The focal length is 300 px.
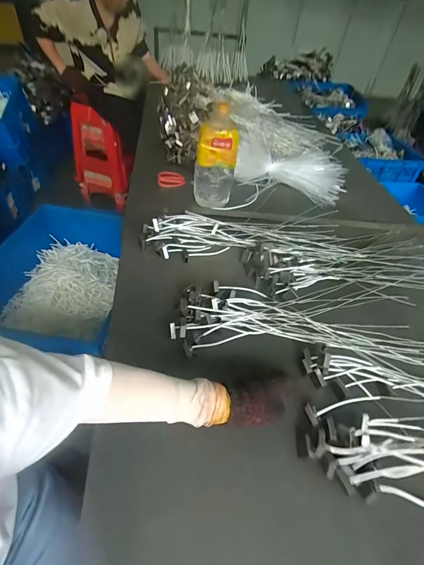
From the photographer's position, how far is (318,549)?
0.425 meters

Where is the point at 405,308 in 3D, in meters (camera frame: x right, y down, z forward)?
(0.483, 0.065, 0.751)

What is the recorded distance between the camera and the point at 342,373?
0.590 meters

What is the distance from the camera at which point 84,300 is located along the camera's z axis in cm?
101.6

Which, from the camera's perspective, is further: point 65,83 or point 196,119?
point 65,83

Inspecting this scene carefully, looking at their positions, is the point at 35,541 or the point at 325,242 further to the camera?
the point at 325,242

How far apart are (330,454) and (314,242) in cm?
58.0

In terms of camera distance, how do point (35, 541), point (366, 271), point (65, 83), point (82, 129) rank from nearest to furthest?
point (35, 541) → point (366, 271) → point (82, 129) → point (65, 83)

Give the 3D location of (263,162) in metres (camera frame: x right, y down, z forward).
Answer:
(0.197, -0.459, 1.155)

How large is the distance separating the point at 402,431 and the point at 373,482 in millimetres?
113

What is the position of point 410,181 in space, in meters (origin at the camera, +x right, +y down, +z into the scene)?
(1.196, -0.606, 1.814)

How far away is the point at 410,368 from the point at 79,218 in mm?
1080

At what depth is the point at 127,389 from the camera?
0.383 metres

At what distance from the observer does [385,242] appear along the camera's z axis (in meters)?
0.951

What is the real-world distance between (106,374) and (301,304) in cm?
49.9

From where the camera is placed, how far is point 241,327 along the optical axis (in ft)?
2.077

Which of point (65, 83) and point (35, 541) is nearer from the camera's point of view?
point (35, 541)

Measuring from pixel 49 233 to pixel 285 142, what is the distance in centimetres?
110.6

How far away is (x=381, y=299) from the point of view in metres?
0.762

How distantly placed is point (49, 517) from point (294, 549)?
13.88 inches

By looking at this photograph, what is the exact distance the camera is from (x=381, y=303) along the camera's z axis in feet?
2.475

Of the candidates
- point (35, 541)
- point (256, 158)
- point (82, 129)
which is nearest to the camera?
point (35, 541)

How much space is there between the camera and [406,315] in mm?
740
